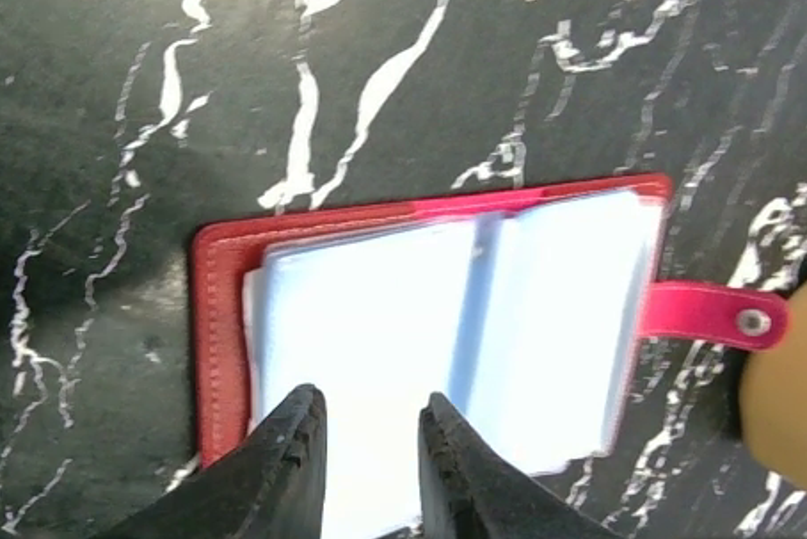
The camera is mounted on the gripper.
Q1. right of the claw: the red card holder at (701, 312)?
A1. Yes

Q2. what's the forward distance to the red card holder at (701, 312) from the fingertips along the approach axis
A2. 91 millimetres

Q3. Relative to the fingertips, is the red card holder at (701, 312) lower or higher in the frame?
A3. Higher

